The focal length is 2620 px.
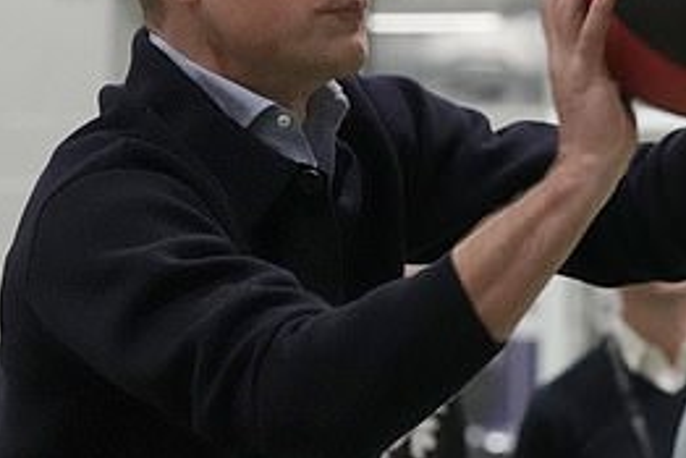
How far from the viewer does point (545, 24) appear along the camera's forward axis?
8.03 ft

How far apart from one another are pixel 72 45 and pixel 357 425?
598 cm

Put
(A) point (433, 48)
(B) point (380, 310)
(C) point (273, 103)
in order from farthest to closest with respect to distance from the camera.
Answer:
(A) point (433, 48) → (C) point (273, 103) → (B) point (380, 310)

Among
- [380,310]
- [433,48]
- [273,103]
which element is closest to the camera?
[380,310]

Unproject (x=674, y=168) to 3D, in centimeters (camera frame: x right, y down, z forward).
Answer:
(35, -6, 273)

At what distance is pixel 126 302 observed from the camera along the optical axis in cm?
245

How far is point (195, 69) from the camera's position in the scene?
8.96 ft

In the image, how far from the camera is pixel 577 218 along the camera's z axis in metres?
2.33

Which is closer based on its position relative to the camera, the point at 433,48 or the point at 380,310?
the point at 380,310

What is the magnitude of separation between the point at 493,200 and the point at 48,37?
17.7ft

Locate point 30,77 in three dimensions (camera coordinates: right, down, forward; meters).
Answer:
(-0.97, -0.47, 8.16)

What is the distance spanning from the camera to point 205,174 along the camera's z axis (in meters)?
2.66

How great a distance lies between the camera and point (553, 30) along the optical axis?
2449 millimetres

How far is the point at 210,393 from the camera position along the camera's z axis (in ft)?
7.76

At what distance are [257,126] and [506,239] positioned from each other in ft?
1.56

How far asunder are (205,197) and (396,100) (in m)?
0.38

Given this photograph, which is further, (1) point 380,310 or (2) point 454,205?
(2) point 454,205

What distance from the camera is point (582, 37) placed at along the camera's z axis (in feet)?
7.94

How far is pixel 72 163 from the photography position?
2647mm

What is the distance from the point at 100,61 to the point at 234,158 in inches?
216

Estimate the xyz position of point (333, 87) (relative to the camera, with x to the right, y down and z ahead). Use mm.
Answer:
(-10, -154, 2854)

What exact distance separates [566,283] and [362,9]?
12.9 feet
